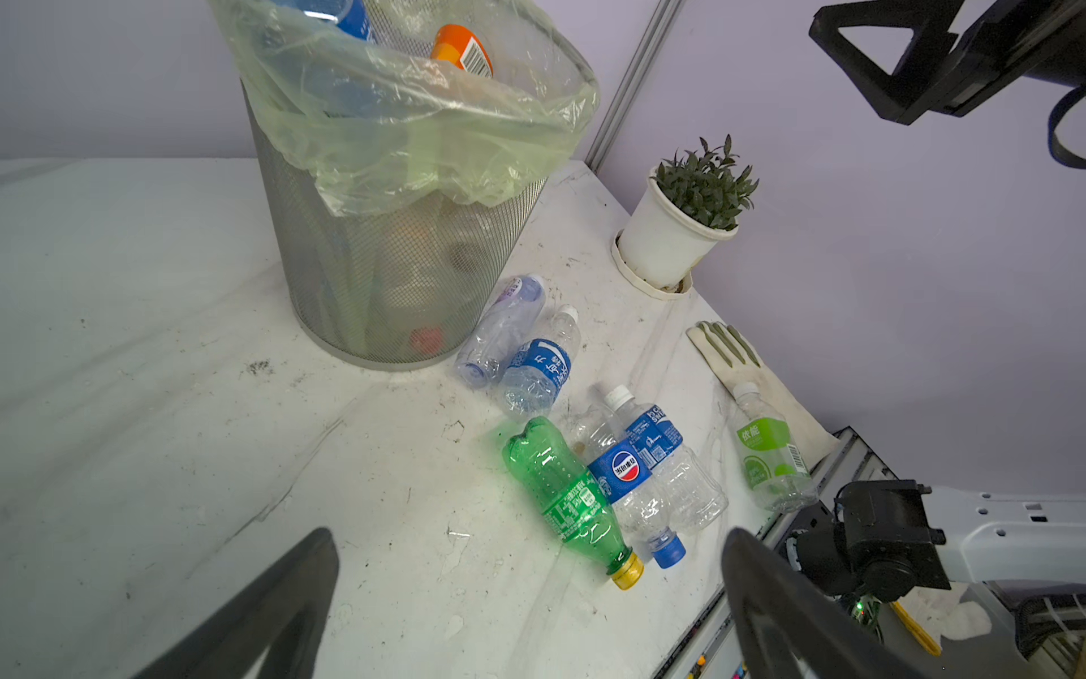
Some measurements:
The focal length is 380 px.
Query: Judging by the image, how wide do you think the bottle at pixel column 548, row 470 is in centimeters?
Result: Roughly 5.5 centimeters.
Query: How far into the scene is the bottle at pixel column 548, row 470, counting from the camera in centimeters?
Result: It's roughly 35.6 centimeters from the lens.
